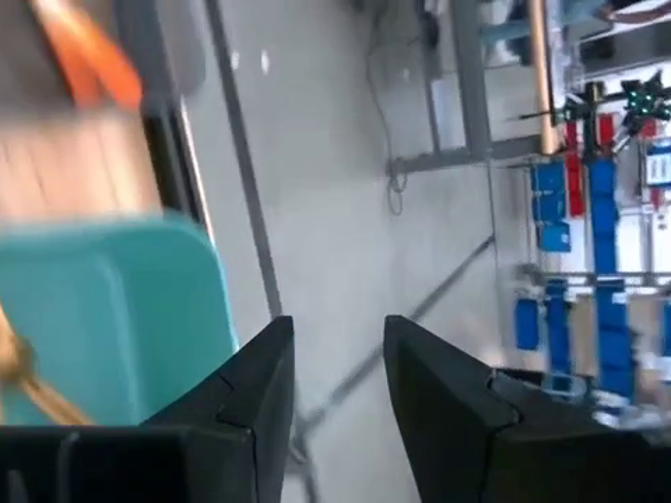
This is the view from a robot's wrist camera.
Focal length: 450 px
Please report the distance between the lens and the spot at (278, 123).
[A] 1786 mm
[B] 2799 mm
A

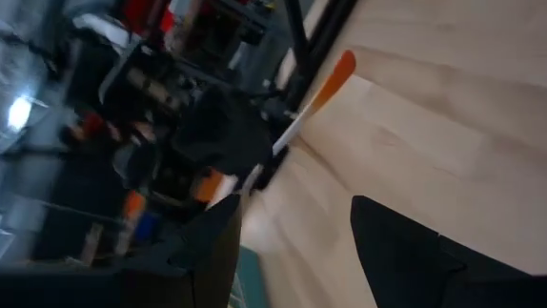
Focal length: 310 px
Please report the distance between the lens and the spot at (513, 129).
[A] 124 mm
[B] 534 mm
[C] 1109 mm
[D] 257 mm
D

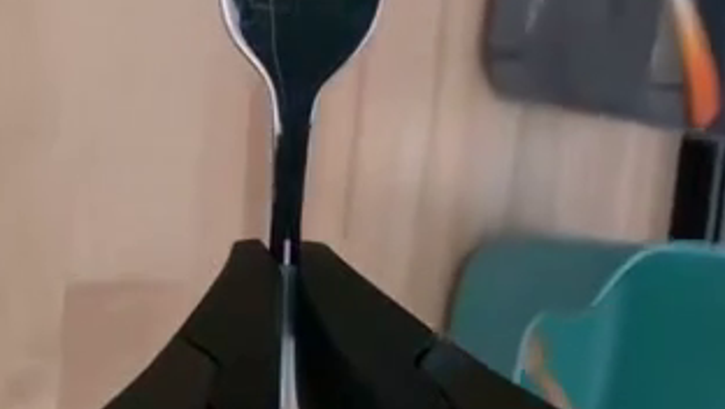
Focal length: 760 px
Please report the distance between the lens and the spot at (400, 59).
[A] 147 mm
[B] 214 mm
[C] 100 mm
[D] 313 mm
D

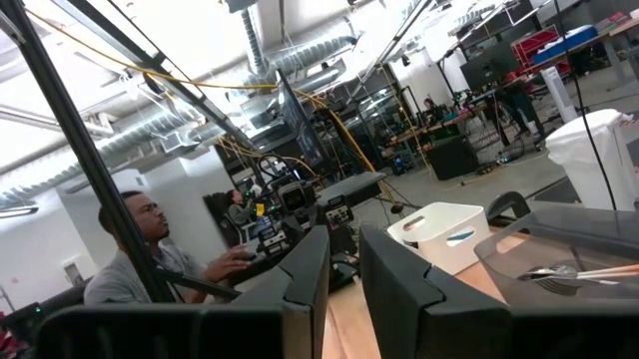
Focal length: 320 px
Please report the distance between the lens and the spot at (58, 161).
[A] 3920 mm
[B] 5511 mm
A

